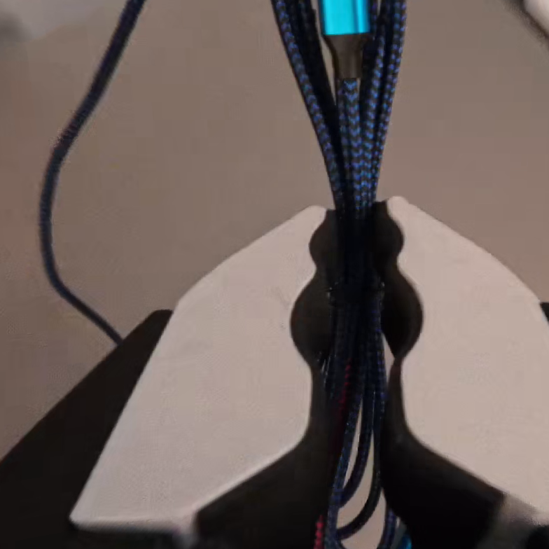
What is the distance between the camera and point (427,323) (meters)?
Approximately 0.089 m.
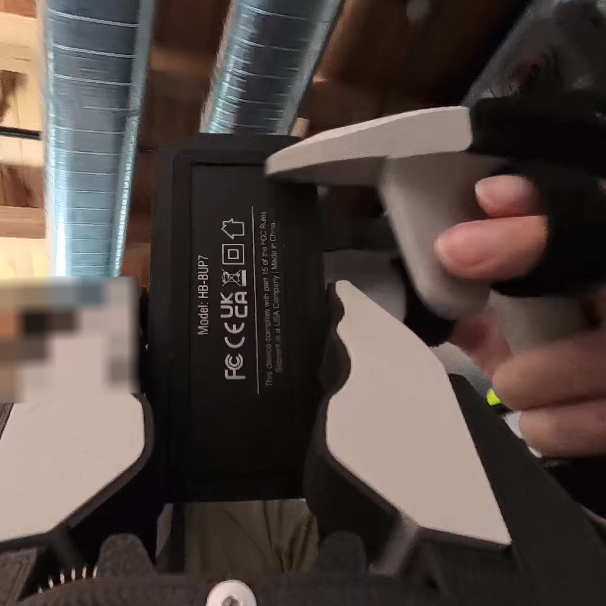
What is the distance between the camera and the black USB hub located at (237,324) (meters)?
Approximately 0.115 m.
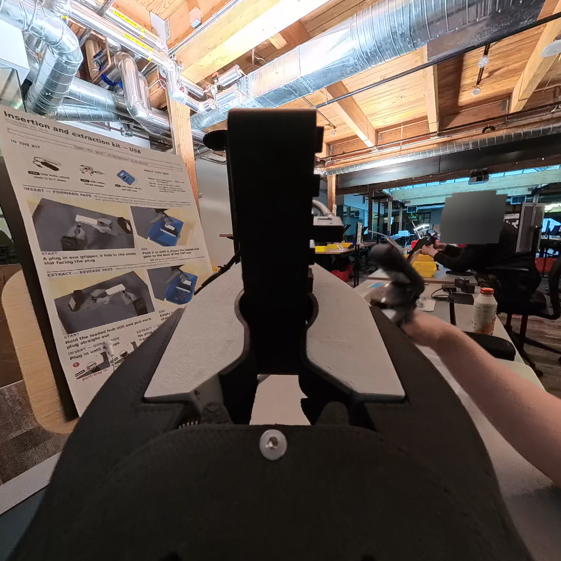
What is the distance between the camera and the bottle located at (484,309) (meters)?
Approximately 0.864 m.
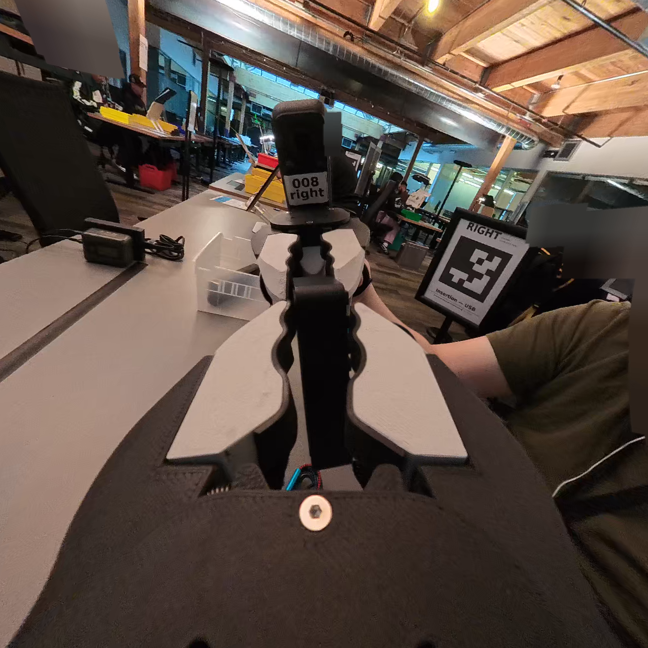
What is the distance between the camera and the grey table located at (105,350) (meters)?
Approximately 0.375 m.
